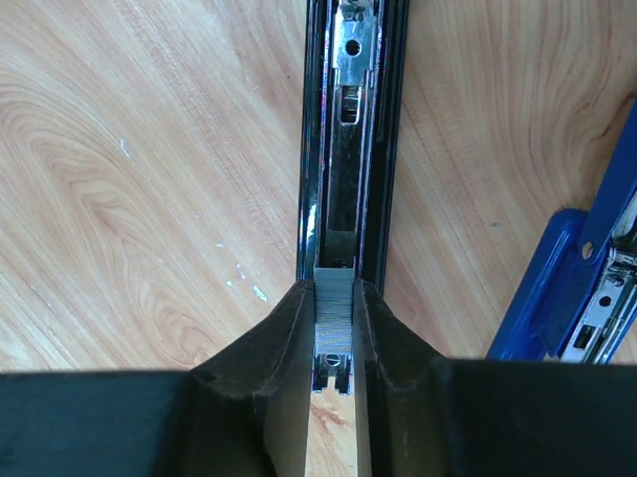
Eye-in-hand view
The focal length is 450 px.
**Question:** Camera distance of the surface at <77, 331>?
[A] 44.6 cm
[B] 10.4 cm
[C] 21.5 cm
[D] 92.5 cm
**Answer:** [C]

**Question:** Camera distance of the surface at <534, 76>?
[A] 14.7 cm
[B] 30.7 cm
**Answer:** [A]

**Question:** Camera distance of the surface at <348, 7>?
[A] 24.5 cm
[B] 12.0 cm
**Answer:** [B]

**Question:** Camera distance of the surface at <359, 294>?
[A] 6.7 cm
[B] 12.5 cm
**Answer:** [B]

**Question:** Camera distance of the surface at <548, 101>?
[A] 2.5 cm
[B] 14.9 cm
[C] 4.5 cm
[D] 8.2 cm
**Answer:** [B]

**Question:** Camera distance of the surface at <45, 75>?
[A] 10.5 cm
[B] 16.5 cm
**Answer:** [B]

